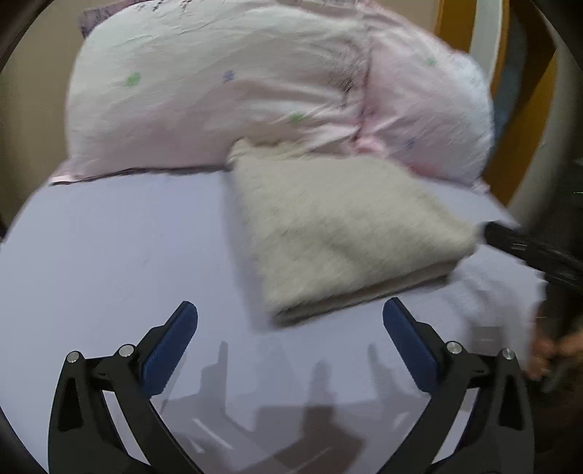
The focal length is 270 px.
**Tell which is farther away: the surface at (293, 210) or the surface at (390, 195). Answer in a sentence.**
Comparing the surface at (390, 195) and the surface at (293, 210), the more distant object is the surface at (390, 195).

**Could you estimate how far the surface at (346, 340) is from the camera? No need to be exact. Answer in a sentence.**
The distance from the camera to the surface at (346, 340) is 17 centimeters.

**Guess how far the lilac sheet at (110, 256) is from the lens. No need to be exact. Answer in a sentence.**
The range from the camera to the lilac sheet at (110, 256) is 18 centimeters.

